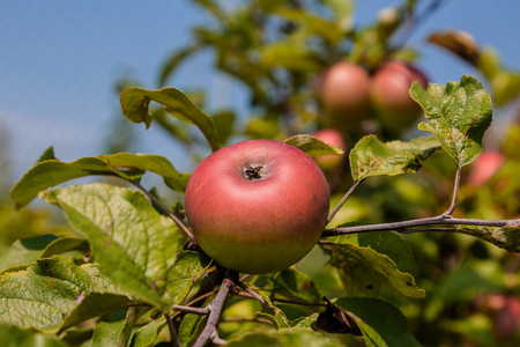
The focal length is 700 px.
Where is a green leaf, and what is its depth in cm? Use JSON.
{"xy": [123, 235], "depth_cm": 29.1}
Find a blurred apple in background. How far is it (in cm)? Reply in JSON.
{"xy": [396, 95], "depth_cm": 70.8}
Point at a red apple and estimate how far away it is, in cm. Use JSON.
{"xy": [257, 205], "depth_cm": 31.9}
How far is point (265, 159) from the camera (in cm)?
34.8
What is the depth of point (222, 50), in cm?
93.8
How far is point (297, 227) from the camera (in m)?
0.322
